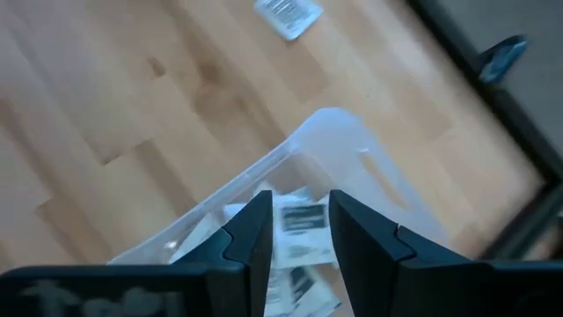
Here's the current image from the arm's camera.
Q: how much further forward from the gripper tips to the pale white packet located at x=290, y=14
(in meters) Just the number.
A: 0.236
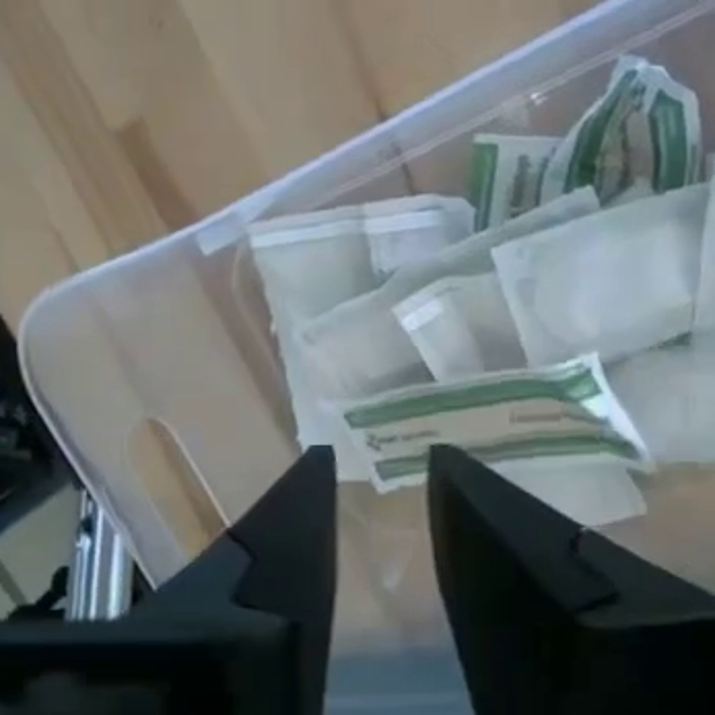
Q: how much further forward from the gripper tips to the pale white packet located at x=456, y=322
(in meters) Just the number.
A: 0.080
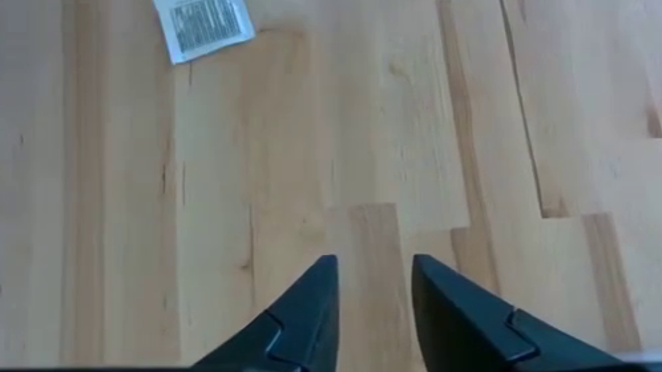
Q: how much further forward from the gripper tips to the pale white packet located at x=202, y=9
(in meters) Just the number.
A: 0.223
